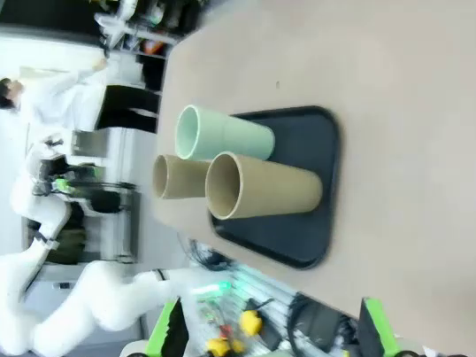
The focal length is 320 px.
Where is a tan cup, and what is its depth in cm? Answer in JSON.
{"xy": [245, 186], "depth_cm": 37.7}
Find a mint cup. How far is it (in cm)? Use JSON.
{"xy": [207, 133], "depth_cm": 46.6}
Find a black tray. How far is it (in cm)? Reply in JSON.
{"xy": [294, 239], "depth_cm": 53.0}
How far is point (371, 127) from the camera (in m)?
0.414
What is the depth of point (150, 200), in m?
3.554
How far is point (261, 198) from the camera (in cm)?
40.3
